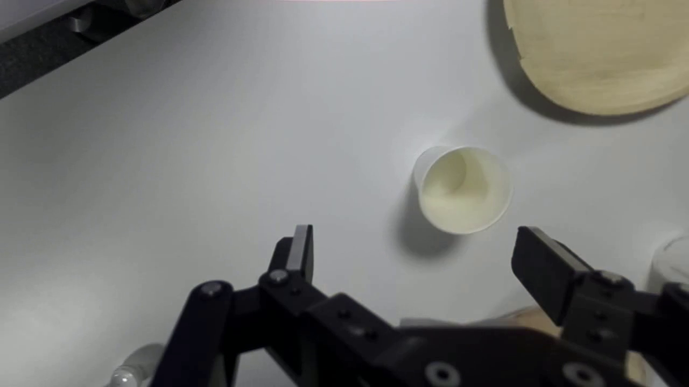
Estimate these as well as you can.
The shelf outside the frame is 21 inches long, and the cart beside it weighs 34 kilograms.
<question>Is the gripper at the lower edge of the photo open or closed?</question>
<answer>Open</answer>
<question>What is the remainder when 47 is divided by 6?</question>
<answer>Five</answer>
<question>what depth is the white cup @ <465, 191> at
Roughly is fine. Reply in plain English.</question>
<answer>That's 378 mm.</answer>
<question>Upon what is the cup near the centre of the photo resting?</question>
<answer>A white, flat surface</answer>
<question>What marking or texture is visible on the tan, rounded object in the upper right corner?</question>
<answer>Faint wood-like grain</answer>
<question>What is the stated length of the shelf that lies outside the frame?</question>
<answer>21 inches</answer>
